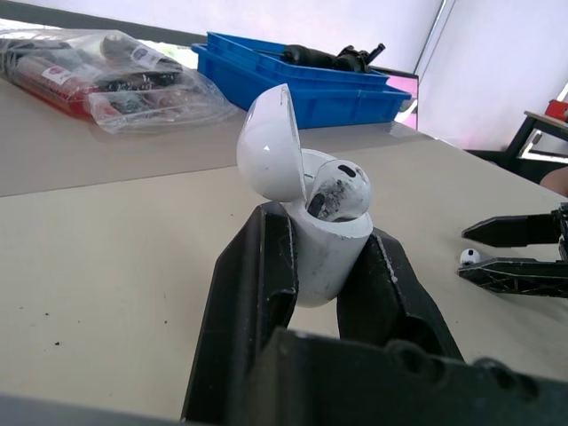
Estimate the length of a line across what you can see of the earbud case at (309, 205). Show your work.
Real span ≈ 4.5 cm
Endpoints: (261, 95), (344, 283)
Span in the image = √((344 - 261)² + (283 - 95)²) = 206 px
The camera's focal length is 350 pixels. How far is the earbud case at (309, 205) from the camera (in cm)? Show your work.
Distance from the camera = focal length · real span / span in the image = 350 · 4.5 / 206 = 7.6 cm
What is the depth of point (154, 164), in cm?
31.4
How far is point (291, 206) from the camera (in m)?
0.075
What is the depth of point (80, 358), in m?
0.150
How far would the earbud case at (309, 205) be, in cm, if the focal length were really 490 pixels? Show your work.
Distance from the camera = focal length · real span / span in the image = 490 · 4.5 / 206 = 10.7 cm
